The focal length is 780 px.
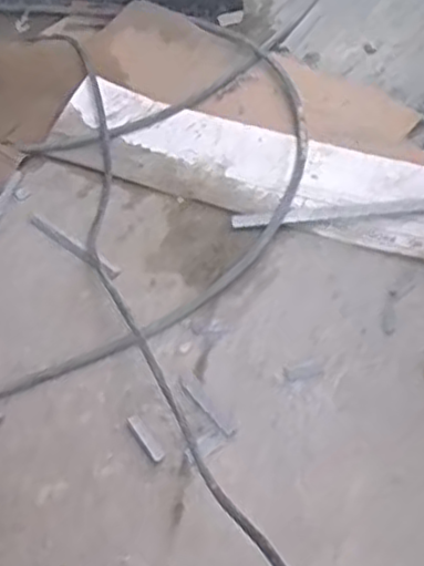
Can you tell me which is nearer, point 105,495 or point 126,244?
point 105,495

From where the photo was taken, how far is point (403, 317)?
2.370 feet

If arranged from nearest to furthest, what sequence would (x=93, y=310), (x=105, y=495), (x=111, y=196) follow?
(x=105, y=495) < (x=93, y=310) < (x=111, y=196)

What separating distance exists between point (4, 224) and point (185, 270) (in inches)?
7.80

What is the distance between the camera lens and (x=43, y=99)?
2.887 feet

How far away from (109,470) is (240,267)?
0.222 m

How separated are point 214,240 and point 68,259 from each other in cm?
14.6

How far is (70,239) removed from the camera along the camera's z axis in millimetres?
793

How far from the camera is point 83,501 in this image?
0.653 metres

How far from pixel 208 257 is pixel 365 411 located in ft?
0.682

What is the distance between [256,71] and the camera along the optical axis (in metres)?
0.902

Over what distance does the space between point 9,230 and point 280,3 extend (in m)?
0.464

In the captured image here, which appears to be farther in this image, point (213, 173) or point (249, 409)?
point (213, 173)

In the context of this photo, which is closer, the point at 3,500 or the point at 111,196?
the point at 3,500

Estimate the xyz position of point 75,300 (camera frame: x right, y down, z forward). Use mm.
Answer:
(-129, 16, 749)

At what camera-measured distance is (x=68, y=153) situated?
85.0 cm

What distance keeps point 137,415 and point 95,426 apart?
37mm

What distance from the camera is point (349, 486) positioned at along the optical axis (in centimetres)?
64.7

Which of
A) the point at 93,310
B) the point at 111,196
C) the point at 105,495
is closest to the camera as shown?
the point at 105,495

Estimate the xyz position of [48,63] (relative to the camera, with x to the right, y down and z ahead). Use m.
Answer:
(-0.192, -0.256, 0.891)

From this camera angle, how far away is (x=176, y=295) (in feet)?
2.472

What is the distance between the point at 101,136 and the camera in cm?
85.2

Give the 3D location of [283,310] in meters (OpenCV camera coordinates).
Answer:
(0.066, 0.024, 0.734)
